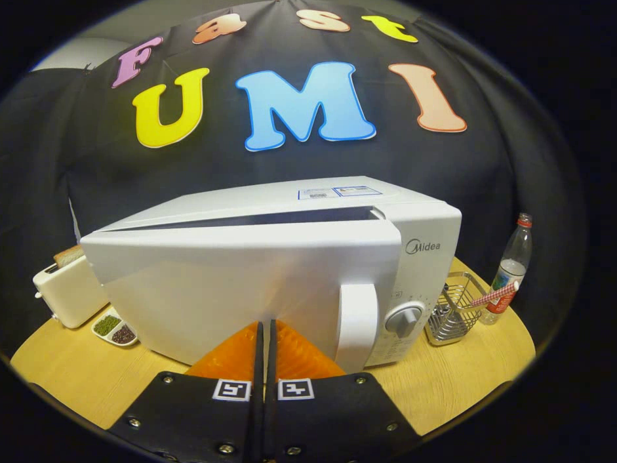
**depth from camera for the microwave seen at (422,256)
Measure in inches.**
about 5.7 in

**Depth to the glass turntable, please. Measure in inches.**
not in view

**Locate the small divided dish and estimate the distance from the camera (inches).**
(115,330), 9.9 in

